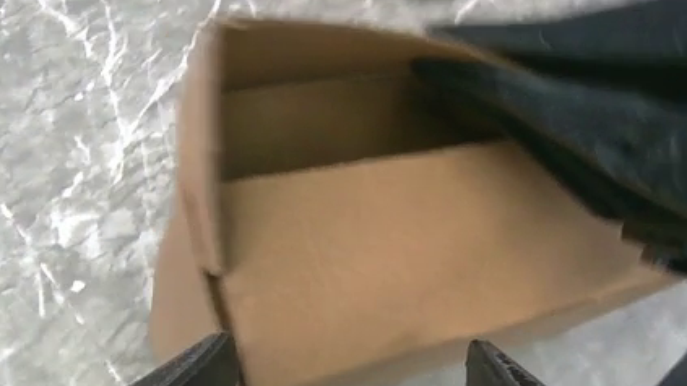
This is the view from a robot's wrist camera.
Query: Please find the distance between the cardboard at pixel (361,231) and the gripper's fingertips. [inches] Reply in plain English.
Result: Straight-line range from the fingertips to the cardboard at pixel (361,231): 2 inches.
